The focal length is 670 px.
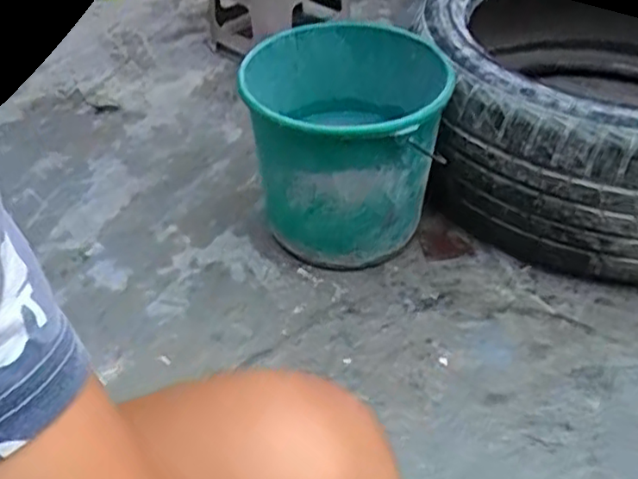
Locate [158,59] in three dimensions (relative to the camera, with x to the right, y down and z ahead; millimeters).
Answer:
(-331, -372, 1375)

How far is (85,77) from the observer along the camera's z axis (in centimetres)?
131.5

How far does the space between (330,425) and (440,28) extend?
2.432ft

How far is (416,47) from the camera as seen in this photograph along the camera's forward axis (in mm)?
879

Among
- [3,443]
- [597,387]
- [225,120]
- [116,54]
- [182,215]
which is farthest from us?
[116,54]

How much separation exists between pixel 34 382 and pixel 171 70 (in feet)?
4.048

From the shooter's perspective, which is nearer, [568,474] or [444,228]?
[568,474]

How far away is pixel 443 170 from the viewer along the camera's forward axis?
3.069 feet

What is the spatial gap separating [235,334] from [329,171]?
0.245 m

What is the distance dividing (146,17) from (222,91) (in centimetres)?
40.2

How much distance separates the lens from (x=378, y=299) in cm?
90.8

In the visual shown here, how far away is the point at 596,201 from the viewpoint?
0.804m

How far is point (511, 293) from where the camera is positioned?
916 millimetres

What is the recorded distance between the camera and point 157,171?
43.39 inches

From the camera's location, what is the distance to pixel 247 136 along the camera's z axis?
117.2 centimetres

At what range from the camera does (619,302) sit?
91.0 cm

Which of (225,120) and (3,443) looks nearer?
(3,443)

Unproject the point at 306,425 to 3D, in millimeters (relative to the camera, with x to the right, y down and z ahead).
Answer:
(-5, 81, 292)

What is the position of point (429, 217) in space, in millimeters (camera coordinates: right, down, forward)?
(166, -33, 1002)

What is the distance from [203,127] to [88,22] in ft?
1.504

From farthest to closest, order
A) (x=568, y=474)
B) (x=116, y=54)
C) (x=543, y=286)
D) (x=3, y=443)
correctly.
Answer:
(x=116, y=54) > (x=543, y=286) > (x=568, y=474) > (x=3, y=443)

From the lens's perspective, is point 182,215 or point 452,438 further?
point 182,215

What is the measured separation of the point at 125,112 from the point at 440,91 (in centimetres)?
64.9
